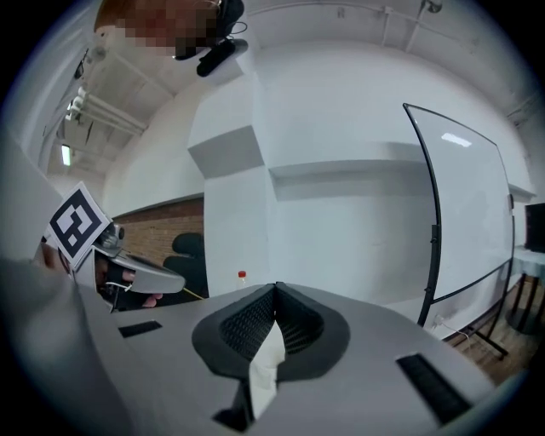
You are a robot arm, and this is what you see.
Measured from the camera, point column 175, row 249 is 86.0 centimetres away.
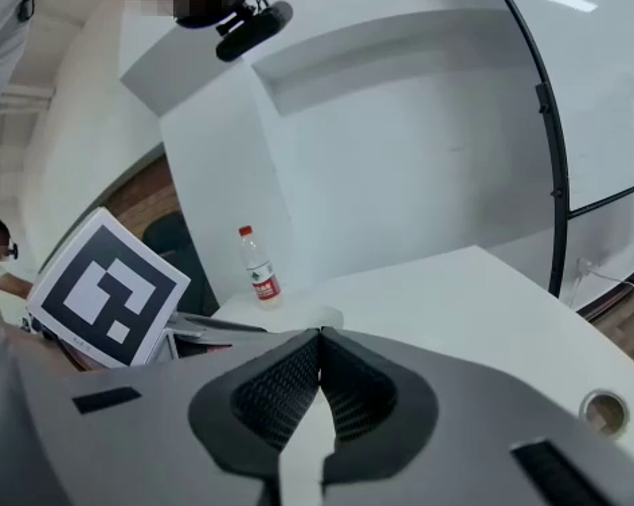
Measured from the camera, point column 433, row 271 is 47.6 centimetres away.
